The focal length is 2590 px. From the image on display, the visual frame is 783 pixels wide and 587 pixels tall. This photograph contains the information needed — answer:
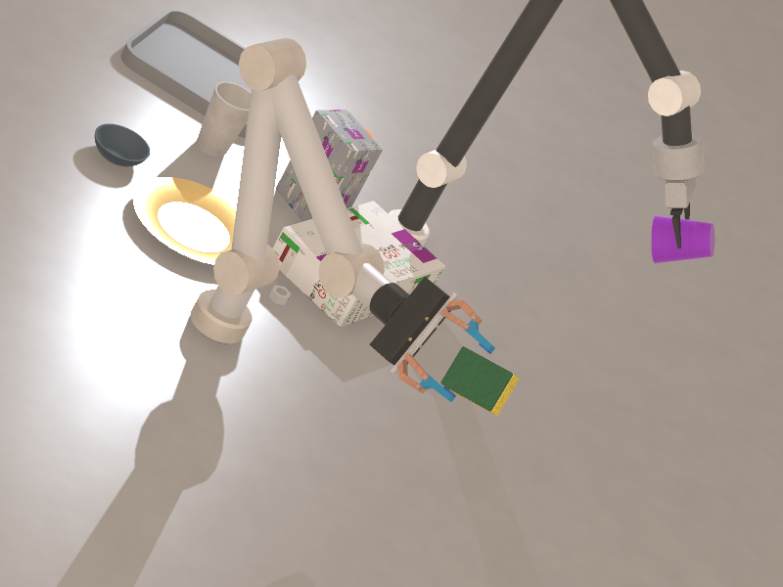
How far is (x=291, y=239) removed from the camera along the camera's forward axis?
3.69 meters

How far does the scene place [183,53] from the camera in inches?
160.32

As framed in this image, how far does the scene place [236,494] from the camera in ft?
10.74

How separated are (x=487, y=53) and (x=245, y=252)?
1.21 m

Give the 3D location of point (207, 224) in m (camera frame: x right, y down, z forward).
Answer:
(-0.263, -0.099, 3.719)

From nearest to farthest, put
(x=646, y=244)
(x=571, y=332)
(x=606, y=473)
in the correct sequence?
(x=606, y=473)
(x=571, y=332)
(x=646, y=244)

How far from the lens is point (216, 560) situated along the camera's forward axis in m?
3.16

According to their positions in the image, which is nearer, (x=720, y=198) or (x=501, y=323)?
(x=501, y=323)

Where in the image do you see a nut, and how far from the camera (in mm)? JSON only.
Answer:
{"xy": [279, 294], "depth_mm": 3641}

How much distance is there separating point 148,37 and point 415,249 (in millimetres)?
595

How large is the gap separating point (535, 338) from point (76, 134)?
74.5 cm

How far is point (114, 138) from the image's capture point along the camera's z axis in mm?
3775

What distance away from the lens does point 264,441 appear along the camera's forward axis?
3.38 meters

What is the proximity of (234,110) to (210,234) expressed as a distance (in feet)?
0.73

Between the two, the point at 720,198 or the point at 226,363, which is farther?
the point at 720,198

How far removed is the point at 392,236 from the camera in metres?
3.81

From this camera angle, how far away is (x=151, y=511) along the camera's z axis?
317.3 centimetres

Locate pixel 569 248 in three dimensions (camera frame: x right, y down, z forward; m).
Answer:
(0.284, -0.073, 4.136)
